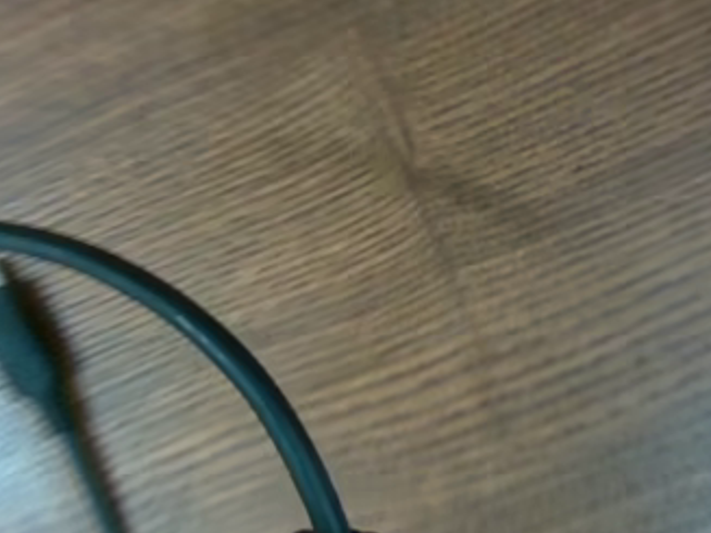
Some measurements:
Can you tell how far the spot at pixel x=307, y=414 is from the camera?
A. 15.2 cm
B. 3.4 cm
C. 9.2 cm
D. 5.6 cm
A
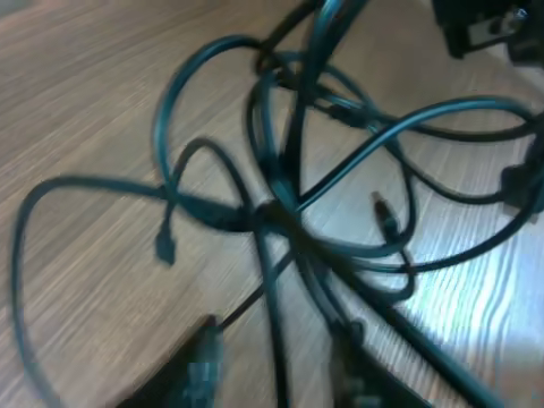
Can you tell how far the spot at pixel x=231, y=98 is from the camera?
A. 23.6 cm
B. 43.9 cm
B
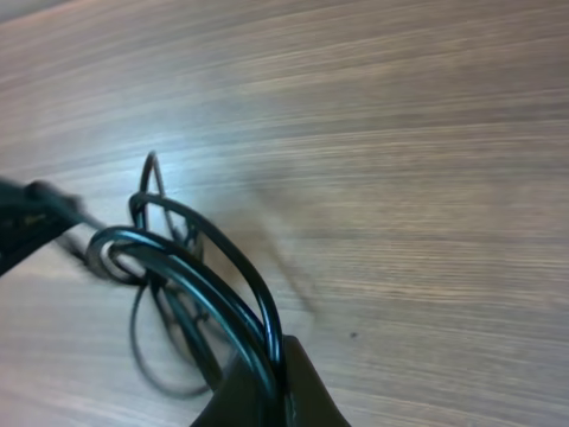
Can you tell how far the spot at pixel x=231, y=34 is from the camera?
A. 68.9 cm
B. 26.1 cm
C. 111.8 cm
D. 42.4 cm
D
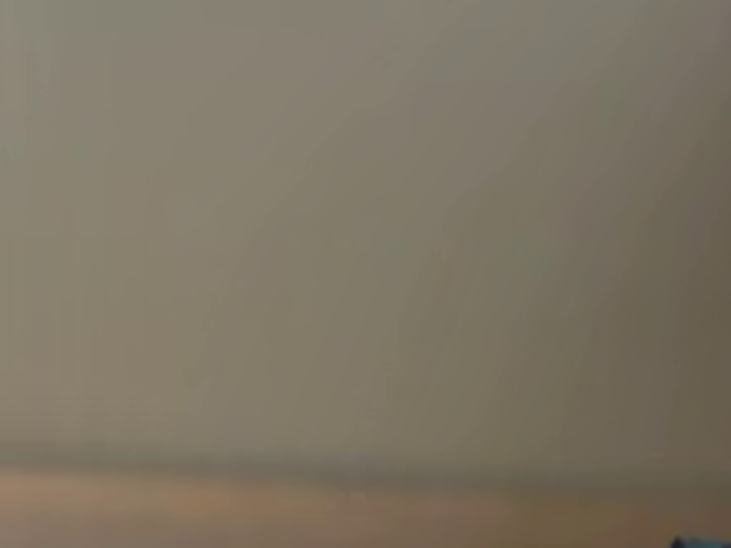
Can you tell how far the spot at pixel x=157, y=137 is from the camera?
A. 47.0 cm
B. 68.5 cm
B
